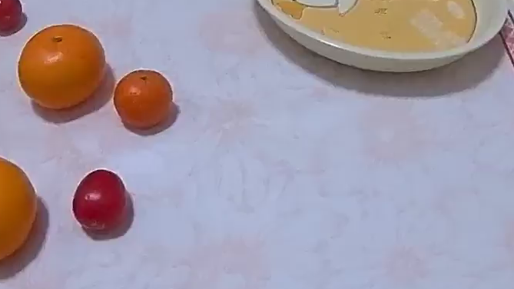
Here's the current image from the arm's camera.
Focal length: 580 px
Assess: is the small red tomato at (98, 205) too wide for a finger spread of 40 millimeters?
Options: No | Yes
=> No
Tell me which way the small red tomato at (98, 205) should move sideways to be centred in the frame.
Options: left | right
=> right
